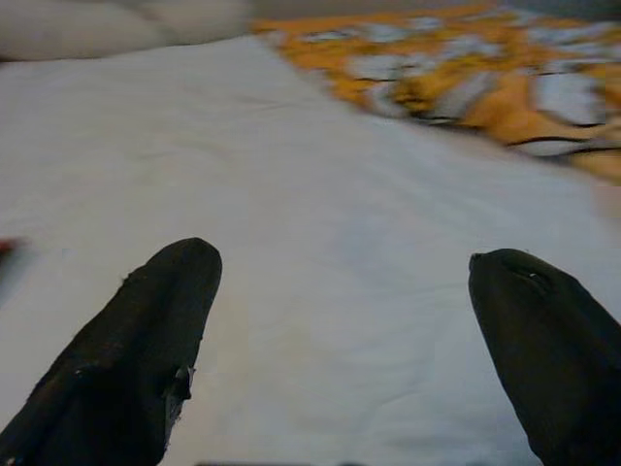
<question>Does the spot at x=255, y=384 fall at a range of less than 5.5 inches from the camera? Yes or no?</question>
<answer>no</answer>
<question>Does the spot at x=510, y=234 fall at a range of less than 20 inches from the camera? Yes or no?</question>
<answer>yes</answer>
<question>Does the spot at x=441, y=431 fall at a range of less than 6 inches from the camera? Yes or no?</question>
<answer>no</answer>
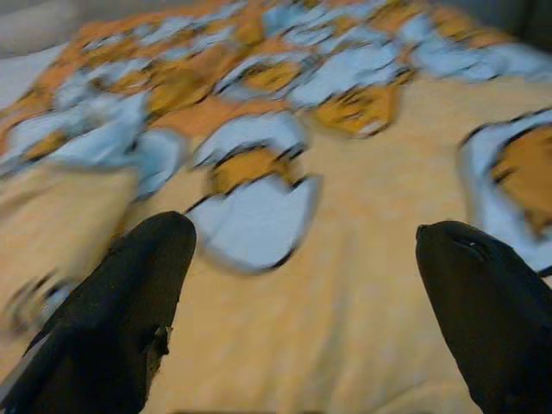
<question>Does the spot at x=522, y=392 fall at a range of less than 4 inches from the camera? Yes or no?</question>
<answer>yes</answer>
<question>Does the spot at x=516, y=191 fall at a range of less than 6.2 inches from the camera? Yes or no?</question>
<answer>no</answer>
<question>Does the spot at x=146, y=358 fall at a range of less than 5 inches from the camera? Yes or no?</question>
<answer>yes</answer>
